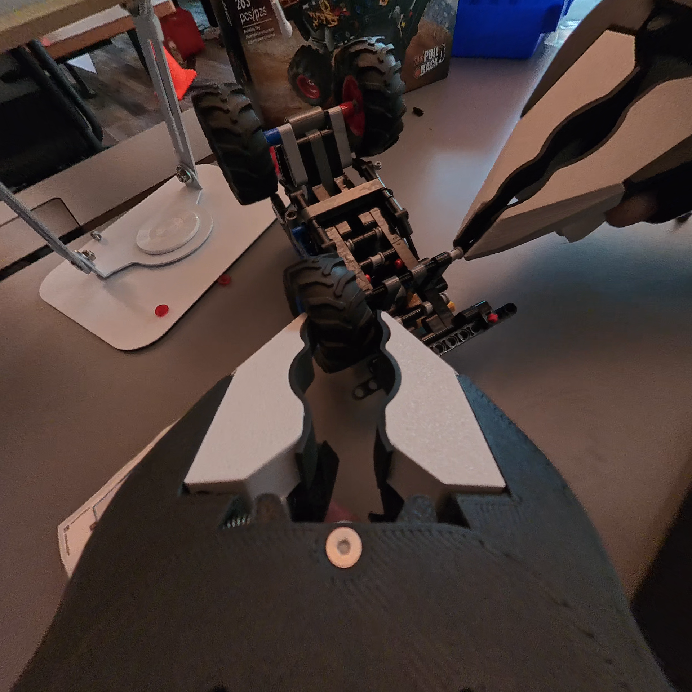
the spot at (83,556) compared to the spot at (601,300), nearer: The spot at (83,556)
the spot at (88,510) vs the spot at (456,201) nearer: The spot at (88,510)
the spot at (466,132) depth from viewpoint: 32.5 cm
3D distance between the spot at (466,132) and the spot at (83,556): 42.9 cm
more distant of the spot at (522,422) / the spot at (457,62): The spot at (457,62)
